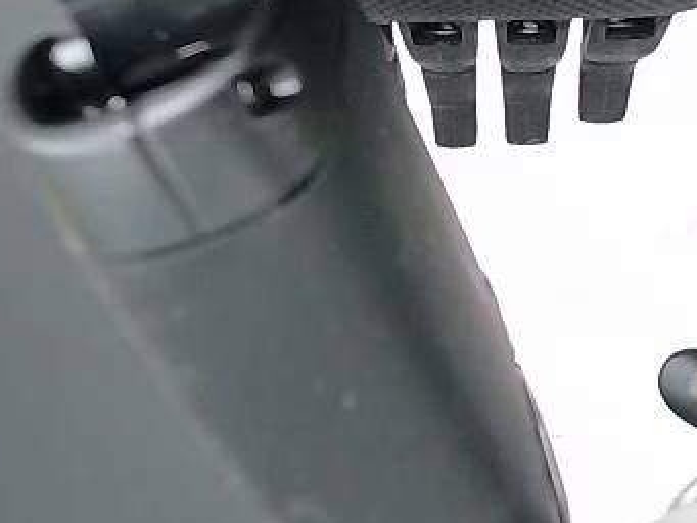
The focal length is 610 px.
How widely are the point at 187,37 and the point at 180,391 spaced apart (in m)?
0.037

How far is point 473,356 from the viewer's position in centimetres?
8.1

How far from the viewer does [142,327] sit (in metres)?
0.067

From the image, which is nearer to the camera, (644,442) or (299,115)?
(299,115)

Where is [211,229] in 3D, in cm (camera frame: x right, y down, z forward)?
(-1.2, -0.3, 6.0)

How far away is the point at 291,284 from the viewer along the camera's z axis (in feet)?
0.211

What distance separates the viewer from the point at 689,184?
49.3cm

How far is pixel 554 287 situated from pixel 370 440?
0.510 m

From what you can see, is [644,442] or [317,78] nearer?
[317,78]

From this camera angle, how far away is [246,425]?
0.073 m

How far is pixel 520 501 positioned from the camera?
9.8cm

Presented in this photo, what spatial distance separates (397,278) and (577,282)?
51.3cm

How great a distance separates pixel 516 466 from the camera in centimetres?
9.4

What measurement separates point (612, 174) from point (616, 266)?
0.279 feet

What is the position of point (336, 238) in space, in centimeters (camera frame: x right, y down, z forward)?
(-0.1, -0.3, 6.4)

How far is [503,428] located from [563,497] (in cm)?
3.8

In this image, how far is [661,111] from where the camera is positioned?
1.663ft

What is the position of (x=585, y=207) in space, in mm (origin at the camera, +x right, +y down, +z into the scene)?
(219, -50, 540)

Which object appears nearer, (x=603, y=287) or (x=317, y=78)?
(x=317, y=78)

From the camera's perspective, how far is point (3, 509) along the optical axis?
35.1 cm

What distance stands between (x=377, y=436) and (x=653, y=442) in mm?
511
